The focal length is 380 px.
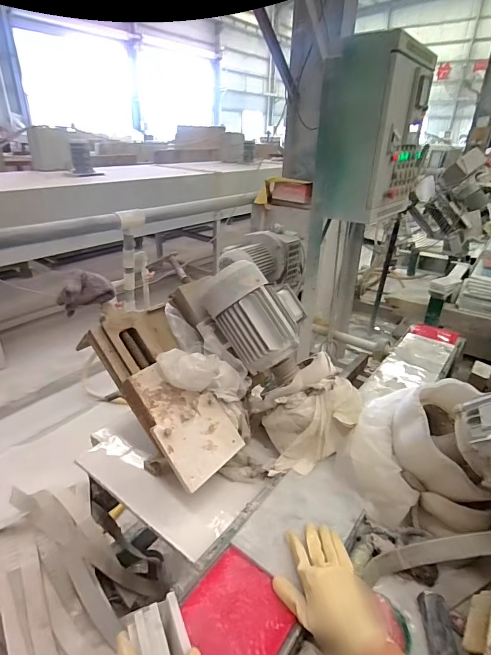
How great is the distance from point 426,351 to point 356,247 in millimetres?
573

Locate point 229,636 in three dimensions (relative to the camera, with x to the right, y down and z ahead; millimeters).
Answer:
(-22, 421, 511)

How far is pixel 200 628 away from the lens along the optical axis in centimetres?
51.8

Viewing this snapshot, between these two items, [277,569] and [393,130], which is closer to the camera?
[277,569]

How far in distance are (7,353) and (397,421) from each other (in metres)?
2.460

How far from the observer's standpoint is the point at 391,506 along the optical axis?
649 mm

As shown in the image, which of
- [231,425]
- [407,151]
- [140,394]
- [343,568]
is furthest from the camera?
[407,151]

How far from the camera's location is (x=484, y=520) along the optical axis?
23.97 inches

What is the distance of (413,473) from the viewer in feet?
2.126

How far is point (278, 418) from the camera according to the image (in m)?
0.801

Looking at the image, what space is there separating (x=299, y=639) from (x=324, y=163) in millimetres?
1168

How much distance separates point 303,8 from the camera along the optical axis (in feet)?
7.029

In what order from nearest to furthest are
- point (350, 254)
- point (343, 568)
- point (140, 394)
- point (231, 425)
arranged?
point (343, 568), point (140, 394), point (231, 425), point (350, 254)

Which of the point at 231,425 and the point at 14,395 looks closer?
the point at 231,425

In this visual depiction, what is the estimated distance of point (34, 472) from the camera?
1676 mm

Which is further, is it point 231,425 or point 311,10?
point 311,10

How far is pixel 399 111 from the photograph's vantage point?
1.092 m

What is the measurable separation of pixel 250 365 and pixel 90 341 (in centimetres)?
34.1

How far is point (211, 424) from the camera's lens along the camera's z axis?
2.580 feet

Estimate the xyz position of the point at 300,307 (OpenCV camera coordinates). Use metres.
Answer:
(0.134, -0.049, 0.921)

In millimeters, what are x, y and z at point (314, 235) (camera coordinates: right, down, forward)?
(235, -314, 1282)

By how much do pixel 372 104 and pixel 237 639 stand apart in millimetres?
1234

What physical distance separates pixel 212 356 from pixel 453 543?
1.800ft
